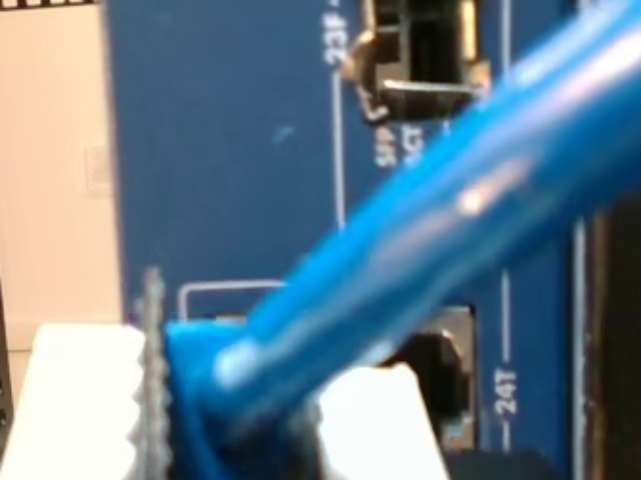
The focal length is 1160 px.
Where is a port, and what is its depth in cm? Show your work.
Position in the image: (419, 69)
Edge pixels: (360, 35), (479, 35)
Apparent size = 479 - 360 = 119 px
True size: about 1.1 cm
Distance = focal length * true size / apparent size = 1160 * 1.1 / 119 = 10.7 cm
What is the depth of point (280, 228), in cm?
11.2
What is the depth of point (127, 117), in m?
0.11
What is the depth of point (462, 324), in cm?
11.1
